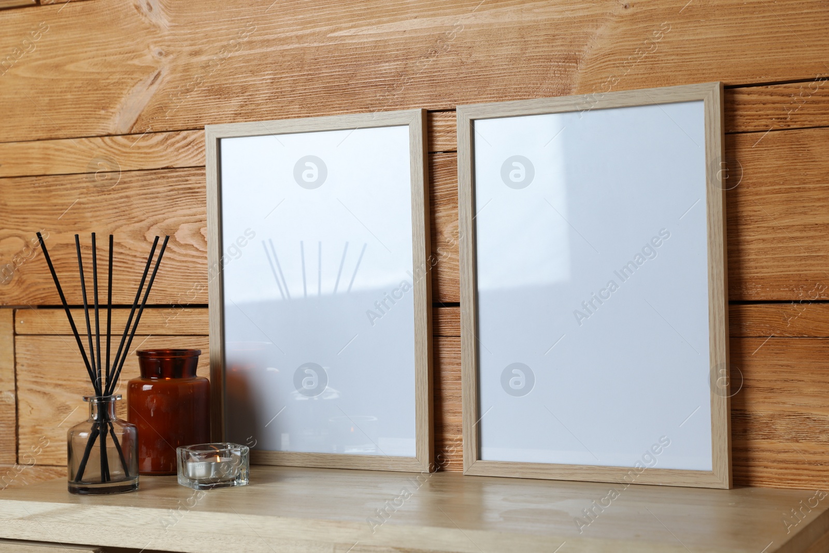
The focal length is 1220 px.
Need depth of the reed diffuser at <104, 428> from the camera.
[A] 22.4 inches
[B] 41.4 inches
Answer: B
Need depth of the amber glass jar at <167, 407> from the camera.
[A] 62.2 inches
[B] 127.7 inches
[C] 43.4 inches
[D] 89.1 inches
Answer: C
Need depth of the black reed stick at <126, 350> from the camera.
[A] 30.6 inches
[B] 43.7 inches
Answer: B
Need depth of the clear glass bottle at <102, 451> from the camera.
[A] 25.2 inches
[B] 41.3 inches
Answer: B
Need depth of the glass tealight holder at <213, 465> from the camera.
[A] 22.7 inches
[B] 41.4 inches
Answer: B
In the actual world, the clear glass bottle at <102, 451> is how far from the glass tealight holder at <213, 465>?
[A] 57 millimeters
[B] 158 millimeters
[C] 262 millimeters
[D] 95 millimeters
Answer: D
